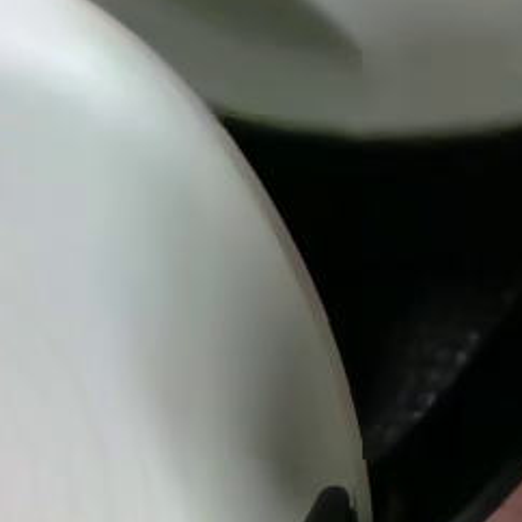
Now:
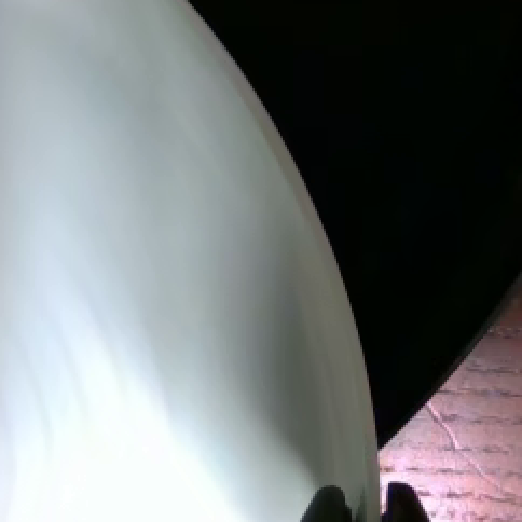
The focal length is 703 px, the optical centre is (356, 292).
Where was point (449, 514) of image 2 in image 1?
out of view
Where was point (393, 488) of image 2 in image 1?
on the gripper
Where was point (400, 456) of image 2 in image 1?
out of view
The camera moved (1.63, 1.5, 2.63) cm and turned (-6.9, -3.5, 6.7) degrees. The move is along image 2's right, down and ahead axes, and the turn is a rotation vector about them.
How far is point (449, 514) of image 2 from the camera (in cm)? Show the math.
Match in image 1: out of view, so can't triangulate
Estimated depth ~ 12.8 cm
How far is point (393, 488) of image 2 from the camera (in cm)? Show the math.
Match in image 1: it moves with the camera, so can't triangulate
Estimated depth ~ 9.0 cm
